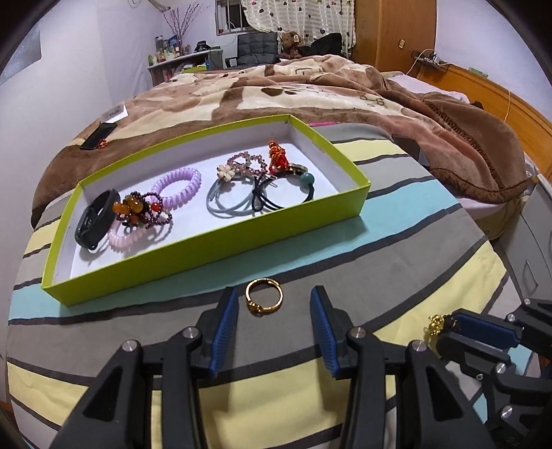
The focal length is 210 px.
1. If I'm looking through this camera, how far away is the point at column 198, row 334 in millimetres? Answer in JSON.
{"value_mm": 76}
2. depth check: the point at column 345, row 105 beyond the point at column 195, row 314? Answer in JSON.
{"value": true}
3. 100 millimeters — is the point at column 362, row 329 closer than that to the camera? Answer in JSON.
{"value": true}
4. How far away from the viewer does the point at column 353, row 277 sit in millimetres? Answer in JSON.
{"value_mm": 131}
